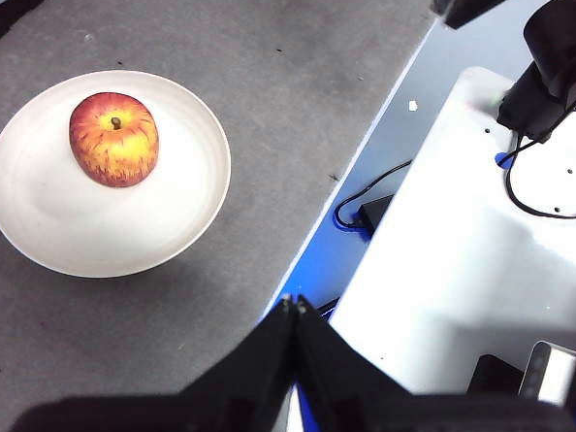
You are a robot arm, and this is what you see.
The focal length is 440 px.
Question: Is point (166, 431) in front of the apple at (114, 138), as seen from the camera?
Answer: Yes

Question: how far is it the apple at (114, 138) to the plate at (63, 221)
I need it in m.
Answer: roughly 0.086 m

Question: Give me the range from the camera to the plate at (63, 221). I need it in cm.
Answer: 37.9 cm or so.

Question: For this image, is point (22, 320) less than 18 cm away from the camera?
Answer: No

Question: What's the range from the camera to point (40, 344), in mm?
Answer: It's roughly 346 mm from the lens.

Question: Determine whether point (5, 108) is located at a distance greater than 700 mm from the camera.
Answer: No

